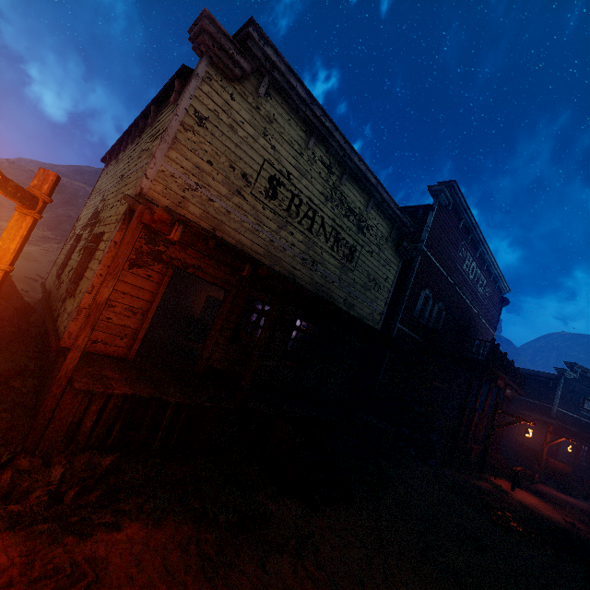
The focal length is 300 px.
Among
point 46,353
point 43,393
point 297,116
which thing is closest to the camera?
point 43,393

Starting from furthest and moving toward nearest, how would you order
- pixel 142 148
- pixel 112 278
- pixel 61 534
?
1. pixel 142 148
2. pixel 112 278
3. pixel 61 534

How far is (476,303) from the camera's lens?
808 inches

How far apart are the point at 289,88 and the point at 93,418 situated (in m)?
8.36

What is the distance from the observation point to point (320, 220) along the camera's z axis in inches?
368

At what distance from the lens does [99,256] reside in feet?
20.0

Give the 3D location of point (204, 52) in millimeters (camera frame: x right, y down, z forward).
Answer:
(-1945, -5204, 6320)

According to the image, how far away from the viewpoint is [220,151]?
6891mm

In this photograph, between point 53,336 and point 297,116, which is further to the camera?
point 297,116

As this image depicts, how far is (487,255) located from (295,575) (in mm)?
21819

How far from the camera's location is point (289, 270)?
8789mm

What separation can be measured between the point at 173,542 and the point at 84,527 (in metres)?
1.00

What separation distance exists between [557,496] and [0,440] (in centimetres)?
2277

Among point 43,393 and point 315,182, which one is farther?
point 315,182

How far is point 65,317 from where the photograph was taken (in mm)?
6168

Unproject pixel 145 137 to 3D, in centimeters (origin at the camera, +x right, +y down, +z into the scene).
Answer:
(-408, -428, 803)

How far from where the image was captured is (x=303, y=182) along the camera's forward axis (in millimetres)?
8664

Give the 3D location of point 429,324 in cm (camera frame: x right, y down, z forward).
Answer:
(724, 157, 1591)

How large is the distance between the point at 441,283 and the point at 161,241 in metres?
14.8

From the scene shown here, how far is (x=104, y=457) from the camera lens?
12.5ft

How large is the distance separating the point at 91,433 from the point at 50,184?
11.6 feet

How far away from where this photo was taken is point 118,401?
14.6 ft
